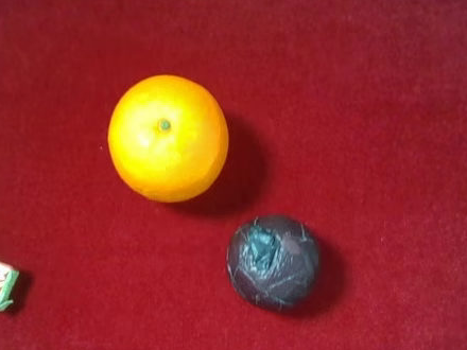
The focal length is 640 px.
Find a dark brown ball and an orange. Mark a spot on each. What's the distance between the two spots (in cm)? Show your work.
Dark brown ball: pixel (272, 256), depth ≈ 37.8 cm
Orange: pixel (168, 129), depth ≈ 37.0 cm
Difference in the image plane ≈ 9.5 cm
Depth difference = 37.8 - 37.0 = 0.8 cm
Distance = sqrt(difference in the image plane^2 + depth difference^2) = sqrt(9.5^2 + 0.8^2) = 9.5 cm
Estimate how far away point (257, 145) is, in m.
0.444
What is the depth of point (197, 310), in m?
0.423
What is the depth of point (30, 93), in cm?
44.7
